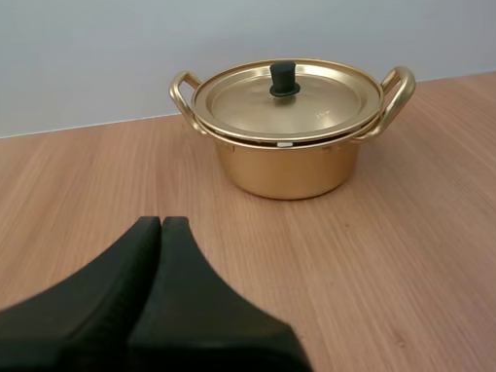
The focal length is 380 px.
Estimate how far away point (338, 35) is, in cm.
45.8
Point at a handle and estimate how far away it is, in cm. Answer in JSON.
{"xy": [403, 90], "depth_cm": 29.2}
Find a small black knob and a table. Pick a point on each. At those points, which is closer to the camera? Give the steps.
Small black knob: at (282, 78), depth ≈ 32.4 cm
Table: at (33, 196), depth ≈ 39.1 cm
Comparison: 32.4 < 39.1
Answer: small black knob
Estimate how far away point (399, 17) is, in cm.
44.9
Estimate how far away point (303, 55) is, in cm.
47.0
